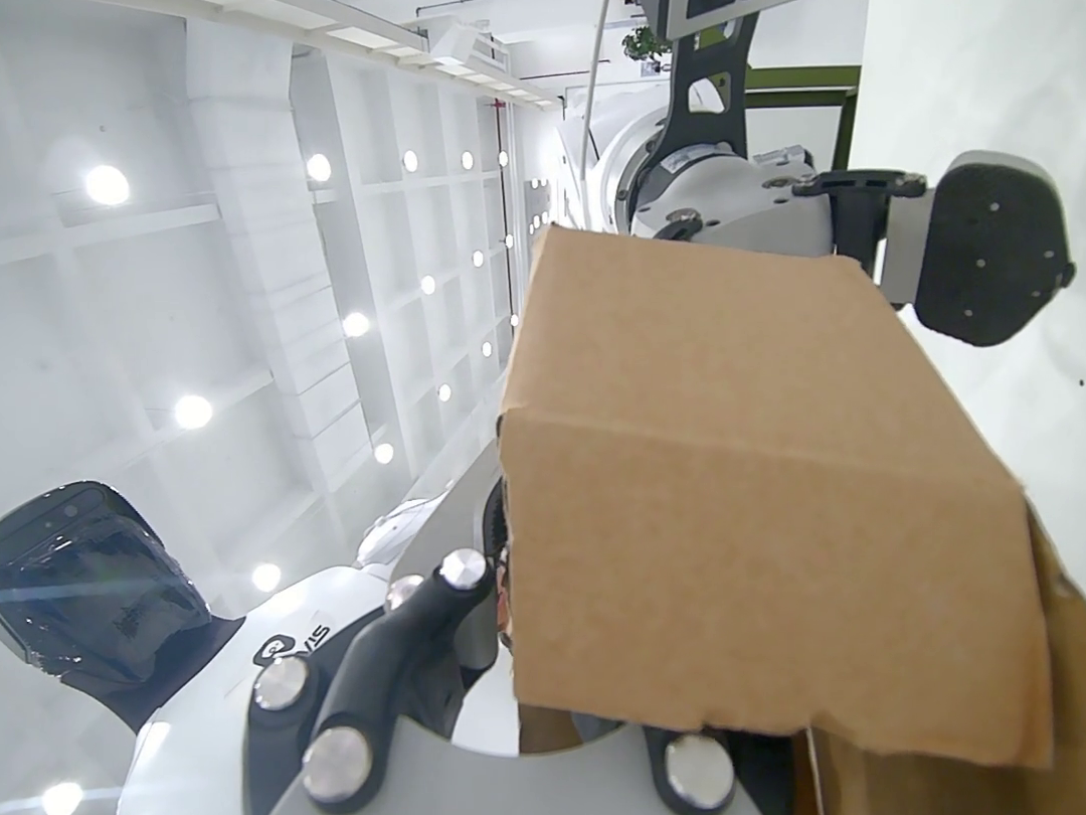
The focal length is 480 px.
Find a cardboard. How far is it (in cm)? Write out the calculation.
Pixel: (761, 522)
Endpoints: (502, 467), (1027, 522)
Apparent span = sqrt((1027 - 502)^2 + (522 - 467)^2) = 528 px
Real span: about 7.1 cm
Depth = focal length * real span / apparent span = 480 * 7.1 / 528 = 6.5 cm
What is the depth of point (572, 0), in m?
4.008
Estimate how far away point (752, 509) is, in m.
0.061
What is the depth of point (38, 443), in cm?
288.8
